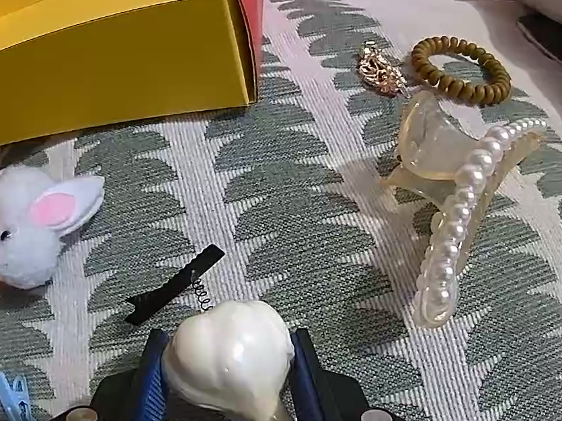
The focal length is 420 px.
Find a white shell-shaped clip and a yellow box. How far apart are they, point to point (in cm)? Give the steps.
White shell-shaped clip: pixel (229, 354), depth ~ 9.5 cm
Yellow box: pixel (74, 88), depth ~ 17.0 cm
Offset across the image ~ 11.7 cm
Depth offset = 17.0 - 9.5 = 7.5 cm
Total distance = sqrt(offset across the image**2 + depth offset**2) = sqrt(11.7**2 + 7.5**2) = 13.9 cm
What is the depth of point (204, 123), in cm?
18.1
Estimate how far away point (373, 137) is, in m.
0.169
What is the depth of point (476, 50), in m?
0.185
